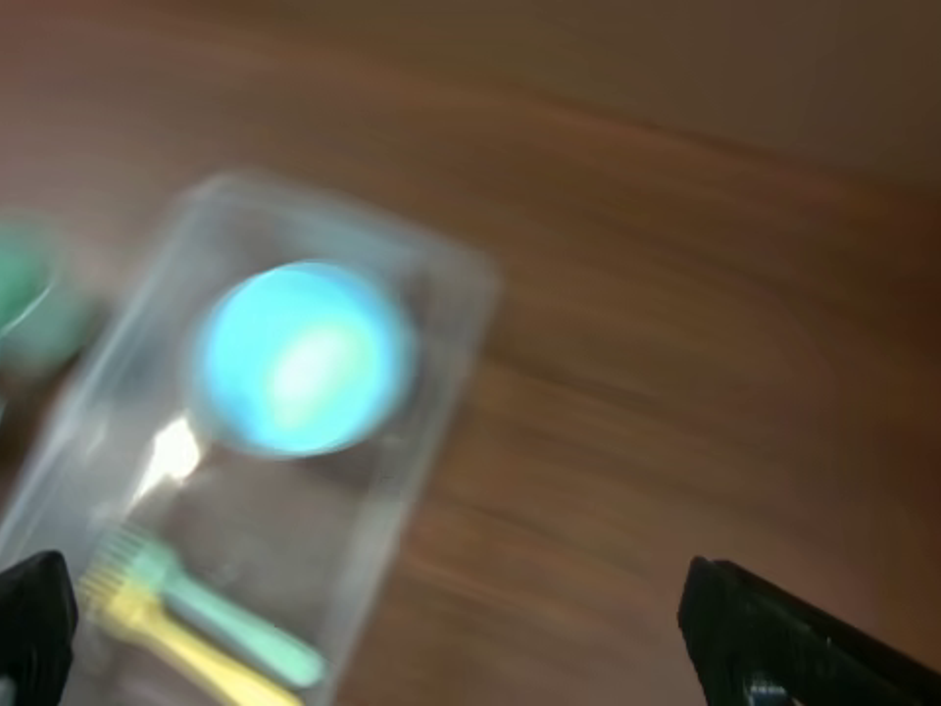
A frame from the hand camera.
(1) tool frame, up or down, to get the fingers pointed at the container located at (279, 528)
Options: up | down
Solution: down
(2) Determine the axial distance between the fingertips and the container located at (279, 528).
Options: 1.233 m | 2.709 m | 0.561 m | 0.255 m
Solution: 0.255 m
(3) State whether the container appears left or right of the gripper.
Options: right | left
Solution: left
